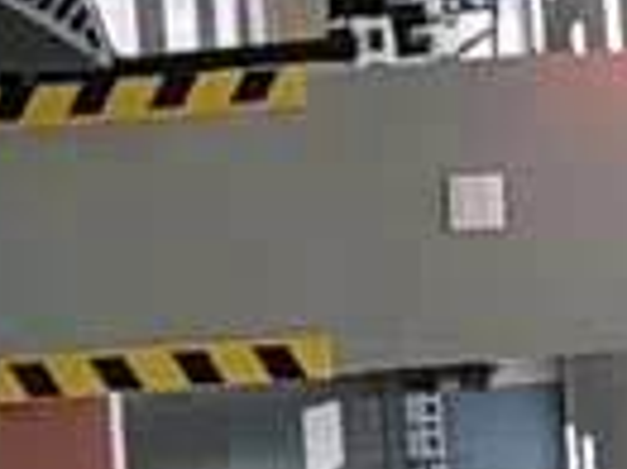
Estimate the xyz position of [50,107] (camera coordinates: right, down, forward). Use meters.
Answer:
(-0.590, -0.283, 2.556)

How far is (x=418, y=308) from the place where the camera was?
2363 mm

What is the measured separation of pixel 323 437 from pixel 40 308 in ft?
18.14

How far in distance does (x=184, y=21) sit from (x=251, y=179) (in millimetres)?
2313

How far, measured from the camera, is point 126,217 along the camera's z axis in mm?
2493

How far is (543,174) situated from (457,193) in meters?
0.20

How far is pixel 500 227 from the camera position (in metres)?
2.36

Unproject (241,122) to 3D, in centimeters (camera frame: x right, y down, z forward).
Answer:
(-15.3, -25.3, 248.5)

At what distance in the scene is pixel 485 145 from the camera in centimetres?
239.1

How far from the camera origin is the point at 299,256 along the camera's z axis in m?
2.42

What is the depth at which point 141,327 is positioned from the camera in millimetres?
2453

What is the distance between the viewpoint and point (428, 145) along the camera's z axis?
2412mm

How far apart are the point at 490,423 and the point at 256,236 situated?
7945mm

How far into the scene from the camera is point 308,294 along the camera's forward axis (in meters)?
2.41

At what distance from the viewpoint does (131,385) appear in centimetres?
244.3

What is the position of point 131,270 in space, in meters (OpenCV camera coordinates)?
(-0.405, 0.089, 2.474)

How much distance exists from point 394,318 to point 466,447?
7908mm
